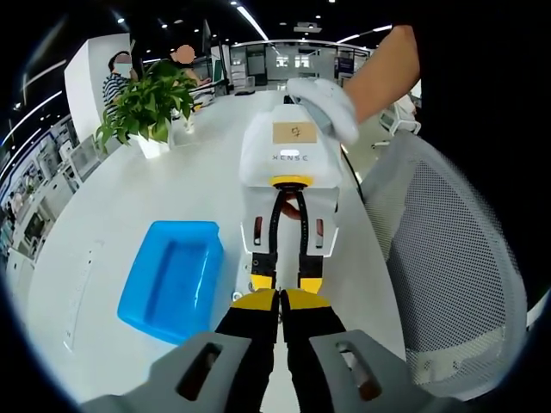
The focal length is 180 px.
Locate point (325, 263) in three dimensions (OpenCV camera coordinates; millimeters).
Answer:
(65, 80, 242)

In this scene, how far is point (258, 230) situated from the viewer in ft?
0.540

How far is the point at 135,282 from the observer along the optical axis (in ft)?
0.580

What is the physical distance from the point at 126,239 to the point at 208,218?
20.0 centimetres

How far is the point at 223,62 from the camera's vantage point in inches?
50.96

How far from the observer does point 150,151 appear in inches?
20.59

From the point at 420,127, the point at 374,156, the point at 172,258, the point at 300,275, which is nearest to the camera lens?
the point at 300,275

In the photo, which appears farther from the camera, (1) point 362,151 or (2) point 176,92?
(1) point 362,151

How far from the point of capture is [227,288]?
22.0 centimetres

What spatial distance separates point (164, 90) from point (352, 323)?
0.701 meters

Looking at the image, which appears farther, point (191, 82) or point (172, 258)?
point (191, 82)

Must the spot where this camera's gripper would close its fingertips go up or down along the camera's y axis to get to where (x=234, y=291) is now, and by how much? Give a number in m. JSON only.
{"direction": "down", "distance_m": 0.053}

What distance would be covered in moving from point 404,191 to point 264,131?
267 millimetres

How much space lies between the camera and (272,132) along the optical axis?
9.9cm

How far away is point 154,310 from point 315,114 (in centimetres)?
29.8

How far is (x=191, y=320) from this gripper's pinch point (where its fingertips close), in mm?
111

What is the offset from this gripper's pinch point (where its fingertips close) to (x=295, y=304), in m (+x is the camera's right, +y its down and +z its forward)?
(0.005, -0.007, -0.029)

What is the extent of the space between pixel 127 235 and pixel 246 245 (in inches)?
12.52

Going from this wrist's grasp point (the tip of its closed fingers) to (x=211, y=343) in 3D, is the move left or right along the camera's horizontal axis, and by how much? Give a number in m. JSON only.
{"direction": "left", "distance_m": 0.028}

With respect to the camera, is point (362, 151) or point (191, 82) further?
point (362, 151)

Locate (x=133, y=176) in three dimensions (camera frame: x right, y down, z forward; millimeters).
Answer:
(-485, -101, 460)

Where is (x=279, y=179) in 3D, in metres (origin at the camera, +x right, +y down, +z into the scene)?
(0.000, -0.016, 0.106)

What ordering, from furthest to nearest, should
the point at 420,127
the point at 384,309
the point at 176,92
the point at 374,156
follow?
the point at 374,156, the point at 420,127, the point at 176,92, the point at 384,309

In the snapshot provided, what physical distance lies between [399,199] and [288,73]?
571.6 centimetres

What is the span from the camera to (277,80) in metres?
4.560

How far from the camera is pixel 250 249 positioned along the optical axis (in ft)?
0.538

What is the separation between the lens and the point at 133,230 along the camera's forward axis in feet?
0.971
